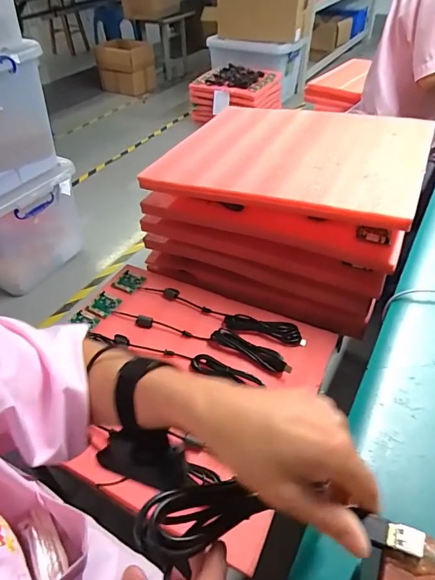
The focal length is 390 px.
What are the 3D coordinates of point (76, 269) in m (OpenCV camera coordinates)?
(-0.640, -0.091, 1.774)

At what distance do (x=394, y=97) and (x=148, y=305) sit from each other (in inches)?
34.64

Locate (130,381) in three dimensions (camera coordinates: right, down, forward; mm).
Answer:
(-64, 67, 285)

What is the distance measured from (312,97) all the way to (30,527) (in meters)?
1.803

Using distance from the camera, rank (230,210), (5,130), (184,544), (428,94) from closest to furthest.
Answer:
(184,544), (230,210), (428,94), (5,130)

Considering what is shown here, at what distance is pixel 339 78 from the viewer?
68.38 inches

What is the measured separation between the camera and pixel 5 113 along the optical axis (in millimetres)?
1211

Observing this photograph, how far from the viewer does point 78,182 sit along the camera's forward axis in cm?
239.5

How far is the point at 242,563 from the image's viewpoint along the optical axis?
1.600ft

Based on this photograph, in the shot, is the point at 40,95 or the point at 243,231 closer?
the point at 243,231

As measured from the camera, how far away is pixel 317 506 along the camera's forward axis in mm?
207

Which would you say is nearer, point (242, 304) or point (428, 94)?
point (242, 304)

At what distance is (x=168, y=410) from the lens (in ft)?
0.824

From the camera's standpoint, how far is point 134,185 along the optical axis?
268.6 centimetres

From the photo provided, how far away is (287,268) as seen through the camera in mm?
771

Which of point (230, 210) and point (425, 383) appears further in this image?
point (230, 210)

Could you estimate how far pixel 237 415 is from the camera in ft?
0.736

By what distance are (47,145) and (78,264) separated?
21.54 inches

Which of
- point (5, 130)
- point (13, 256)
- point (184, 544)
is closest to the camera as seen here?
point (184, 544)

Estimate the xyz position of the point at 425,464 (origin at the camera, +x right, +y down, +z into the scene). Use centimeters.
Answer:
(17.4, 14.7, 33.1)

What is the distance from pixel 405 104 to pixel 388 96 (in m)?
0.052

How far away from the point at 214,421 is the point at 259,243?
56.1cm

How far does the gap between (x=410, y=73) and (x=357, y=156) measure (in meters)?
0.441
